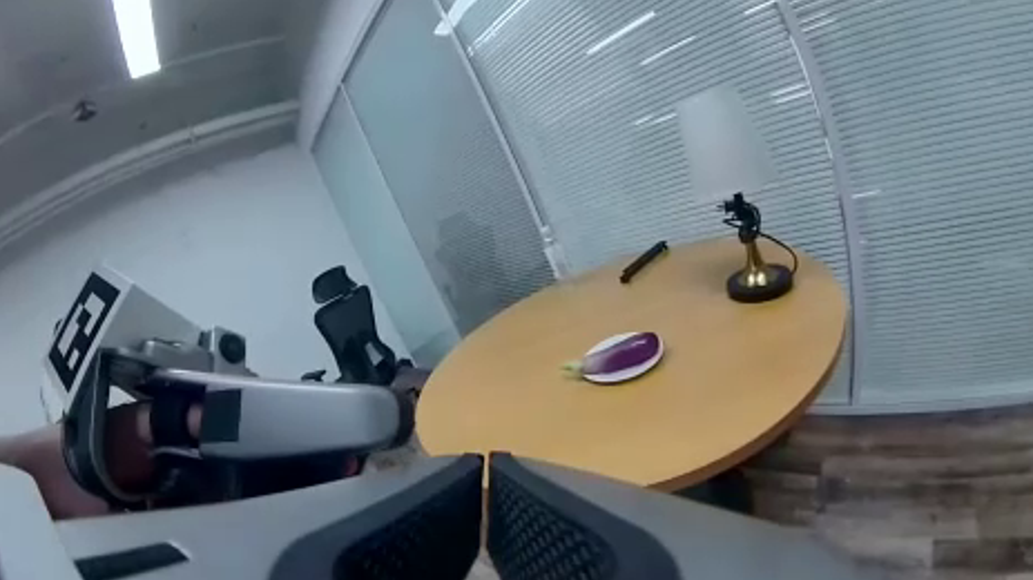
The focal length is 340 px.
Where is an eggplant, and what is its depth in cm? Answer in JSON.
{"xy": [625, 353], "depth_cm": 54.7}
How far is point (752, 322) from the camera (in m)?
0.496
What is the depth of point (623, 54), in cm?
90.5
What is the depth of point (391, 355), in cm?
233.8
